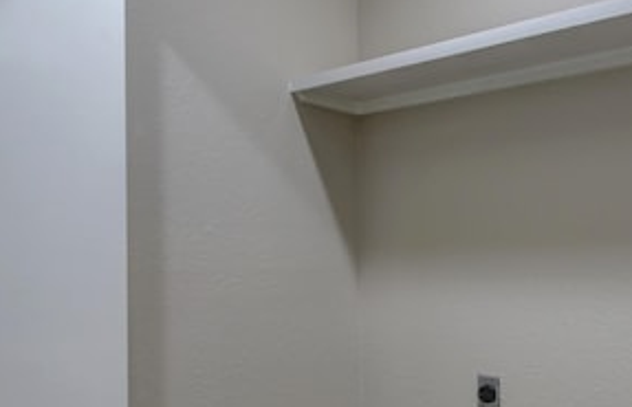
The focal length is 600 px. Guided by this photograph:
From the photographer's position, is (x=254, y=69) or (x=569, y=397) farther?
(x=254, y=69)

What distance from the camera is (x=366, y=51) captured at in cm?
235

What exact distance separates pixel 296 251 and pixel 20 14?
3.49 ft

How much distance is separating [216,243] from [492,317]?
91 cm

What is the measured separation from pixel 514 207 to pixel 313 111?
79 centimetres

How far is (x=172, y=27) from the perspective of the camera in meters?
1.83

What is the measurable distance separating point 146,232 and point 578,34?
1.25 metres

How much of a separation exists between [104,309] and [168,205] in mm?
457

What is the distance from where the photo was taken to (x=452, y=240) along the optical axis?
2044mm

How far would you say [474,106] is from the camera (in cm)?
202

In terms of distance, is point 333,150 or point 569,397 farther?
point 333,150

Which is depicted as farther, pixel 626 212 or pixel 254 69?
pixel 254 69

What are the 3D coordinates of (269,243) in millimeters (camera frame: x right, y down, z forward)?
(-141, 137, 2003)

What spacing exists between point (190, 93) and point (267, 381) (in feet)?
3.02

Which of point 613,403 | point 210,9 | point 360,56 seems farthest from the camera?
point 360,56

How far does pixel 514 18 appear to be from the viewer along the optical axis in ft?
6.34

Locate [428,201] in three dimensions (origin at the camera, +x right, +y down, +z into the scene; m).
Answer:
(0.41, 0.00, 2.12)

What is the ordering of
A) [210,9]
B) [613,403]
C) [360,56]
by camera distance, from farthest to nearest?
[360,56] > [210,9] > [613,403]

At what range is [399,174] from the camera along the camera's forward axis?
222 cm

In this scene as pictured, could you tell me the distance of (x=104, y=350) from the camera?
1359mm

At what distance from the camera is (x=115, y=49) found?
1.44 m

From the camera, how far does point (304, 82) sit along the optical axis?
6.78 feet

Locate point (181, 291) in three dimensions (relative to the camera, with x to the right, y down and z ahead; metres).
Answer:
(-0.37, 0.26, 1.77)
